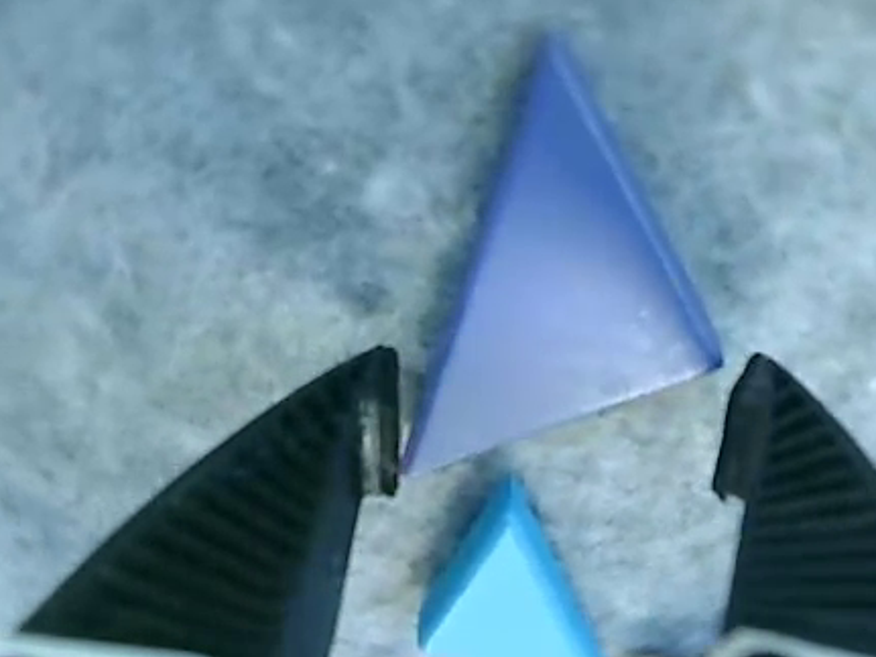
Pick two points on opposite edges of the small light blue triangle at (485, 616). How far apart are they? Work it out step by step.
Actual size ≈ 2.5 cm
Opposite edges: (419, 646), (567, 579)
Apparent size = √((567 − 419)² + (646 − 579)²) = 162 px
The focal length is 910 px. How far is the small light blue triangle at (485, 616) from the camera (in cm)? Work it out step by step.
Depth = focal length × actual size / apparent size = 910 × 2.5 / 162 = 14.0 cm
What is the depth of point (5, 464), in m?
0.142
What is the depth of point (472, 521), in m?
0.143
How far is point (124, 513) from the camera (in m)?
0.146
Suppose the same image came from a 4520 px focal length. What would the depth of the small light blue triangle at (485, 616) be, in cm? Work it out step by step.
Depth = focal length × actual size / apparent size = 4520 × 2.5 / 162 = 69.8 cm
